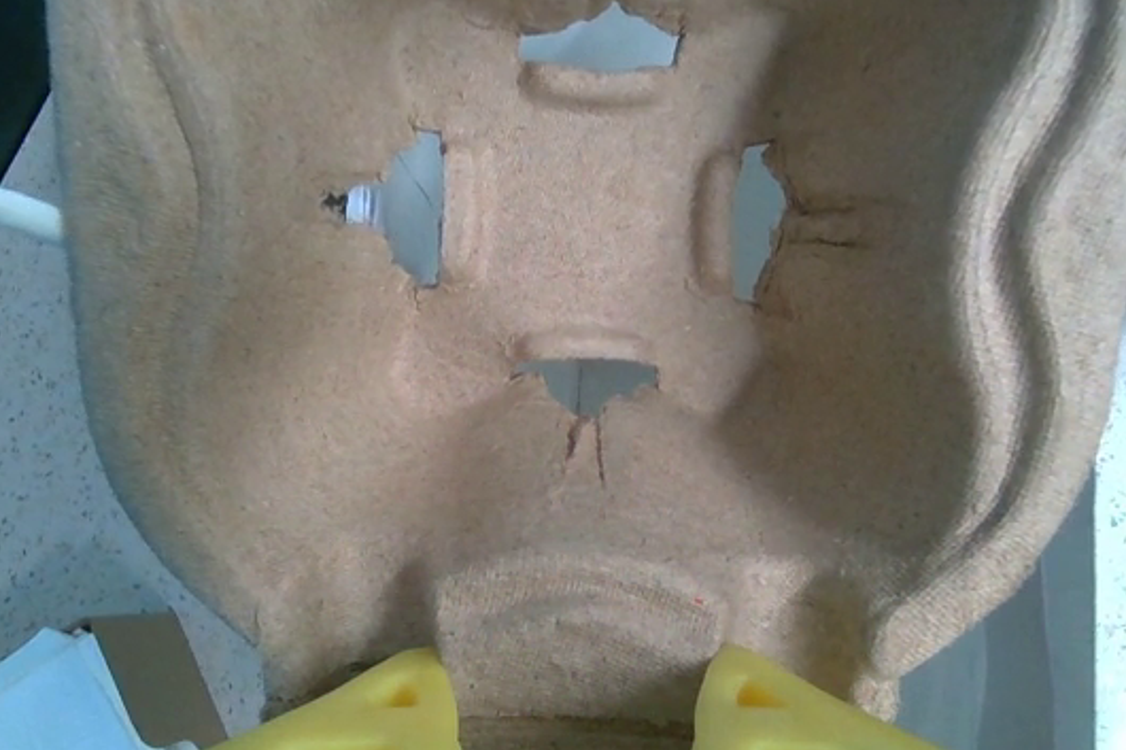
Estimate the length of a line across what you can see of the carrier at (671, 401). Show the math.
Real size ~ 10.2 cm
Edge pixels: (86, 401), (1110, 401)
Size in the image = 1110 - 86 = 1024 px
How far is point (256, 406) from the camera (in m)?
0.09
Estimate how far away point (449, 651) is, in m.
0.09
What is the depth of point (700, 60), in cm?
10.0
